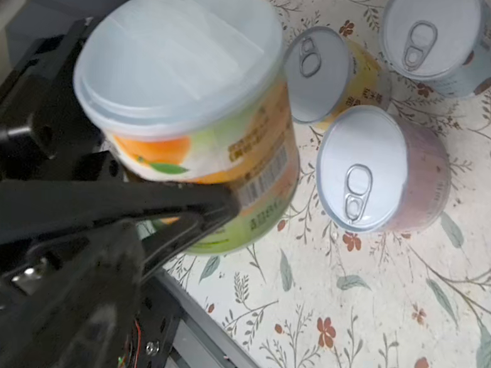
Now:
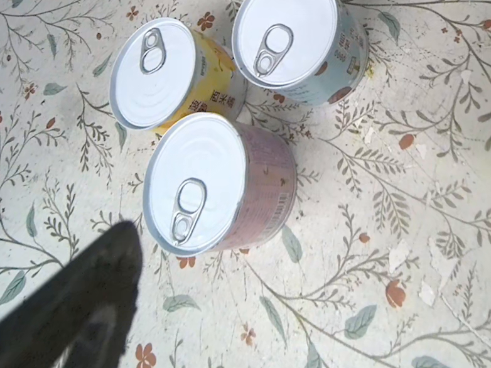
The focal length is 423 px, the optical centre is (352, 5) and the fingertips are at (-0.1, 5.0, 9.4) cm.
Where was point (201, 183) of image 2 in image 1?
[366, 168]
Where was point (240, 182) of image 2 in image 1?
[403, 166]
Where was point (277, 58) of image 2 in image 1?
[423, 52]
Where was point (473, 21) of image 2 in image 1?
out of view
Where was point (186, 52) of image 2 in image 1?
[338, 55]
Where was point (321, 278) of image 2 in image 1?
[485, 263]
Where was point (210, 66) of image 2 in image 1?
[360, 66]
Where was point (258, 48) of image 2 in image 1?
[404, 45]
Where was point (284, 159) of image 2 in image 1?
[436, 149]
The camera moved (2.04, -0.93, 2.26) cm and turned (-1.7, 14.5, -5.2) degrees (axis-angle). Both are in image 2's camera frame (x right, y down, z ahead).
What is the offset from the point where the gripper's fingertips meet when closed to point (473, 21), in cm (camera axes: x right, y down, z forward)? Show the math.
Match in image 1: out of view, so can't triangulate
Estimated depth ≈ 28.8 cm
Right of the camera = (x - centre x) * depth / focal length = (473 - 352) * 28.8 / 423 = 8.2 cm
Down from the camera = (y - centre y) * depth / focal length = (21 - 5) * 28.8 / 423 = 1.1 cm
Offset = (right, down, depth) - fingertips = (8.2, 1.1, 28.8) - (-0.1, 5.0, 9.4) = (8.3, -3.9, 19.4) cm
Between the fingers? no
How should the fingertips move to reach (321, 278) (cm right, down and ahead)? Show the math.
Match in image 1: (485, 263)
Lens distortion: small
With the camera's turn undone = (485, 263) rotated by (1.7, -14.5, 5.2) degrees = (351, 242)
Parallax in y = 242 - 278 = -36 px
Pixels from centre = 242 - 5 = 237 px
Depth = (focal length * move down - pixels from centre * move ahead) / parallax = (423 * (-0.93) - 237 * 2.26) / (-36) = (-393.39 - 535.62) / (-36) = -929.01 / (-36) = 25.8 cm
Right of the camera ≈ -1.9 cm
Down from the camera ≈ 15.6 cm
Offset = (right, down, depth) - fingertips = (-1.9, 15.6, 25.8) - (-0.1, 5.0, 9.4) = (-1.8, 10.6, 16.4) cm
Between the fingers? no
